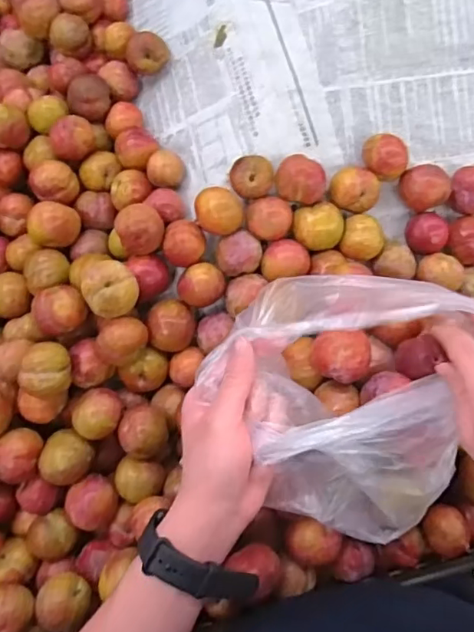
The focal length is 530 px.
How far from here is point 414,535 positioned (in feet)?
1.573

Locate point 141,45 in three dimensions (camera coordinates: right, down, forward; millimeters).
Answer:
(-102, -290, 553)

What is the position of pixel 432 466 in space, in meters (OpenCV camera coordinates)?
(0.151, 0.116, 0.416)

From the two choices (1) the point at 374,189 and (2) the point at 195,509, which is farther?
(1) the point at 374,189

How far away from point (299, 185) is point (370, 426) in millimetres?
230

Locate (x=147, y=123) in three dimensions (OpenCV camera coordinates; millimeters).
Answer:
(-98, -212, 575)

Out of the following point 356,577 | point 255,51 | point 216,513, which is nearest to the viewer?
point 216,513

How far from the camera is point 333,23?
0.503 metres

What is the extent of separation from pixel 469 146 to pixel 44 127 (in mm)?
439

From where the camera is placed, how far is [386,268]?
51.4 cm

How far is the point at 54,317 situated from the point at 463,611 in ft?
1.306

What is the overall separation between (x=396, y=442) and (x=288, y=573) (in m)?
0.168

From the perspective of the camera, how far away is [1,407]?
47.2 centimetres

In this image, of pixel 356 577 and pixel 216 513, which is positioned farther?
pixel 356 577

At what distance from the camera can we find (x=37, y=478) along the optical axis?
0.491 meters

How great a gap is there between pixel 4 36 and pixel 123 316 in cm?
39.7

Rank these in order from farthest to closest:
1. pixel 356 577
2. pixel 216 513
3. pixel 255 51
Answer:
1. pixel 255 51
2. pixel 356 577
3. pixel 216 513

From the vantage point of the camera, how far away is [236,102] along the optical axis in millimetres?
529

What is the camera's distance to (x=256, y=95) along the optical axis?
52.0 centimetres

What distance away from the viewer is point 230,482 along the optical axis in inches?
14.34

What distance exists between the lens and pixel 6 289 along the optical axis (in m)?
0.522

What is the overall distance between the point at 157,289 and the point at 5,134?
23.2 centimetres

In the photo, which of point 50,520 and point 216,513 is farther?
point 50,520
